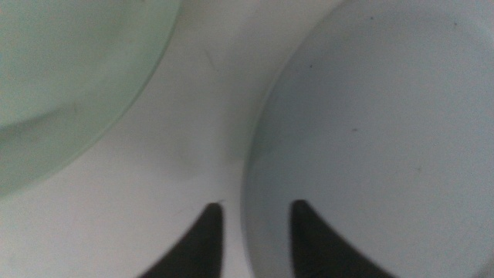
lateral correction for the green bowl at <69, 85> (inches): left: 2.7
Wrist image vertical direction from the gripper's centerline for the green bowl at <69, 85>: up
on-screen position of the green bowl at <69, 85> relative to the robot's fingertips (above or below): above
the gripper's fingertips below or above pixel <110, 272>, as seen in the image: above
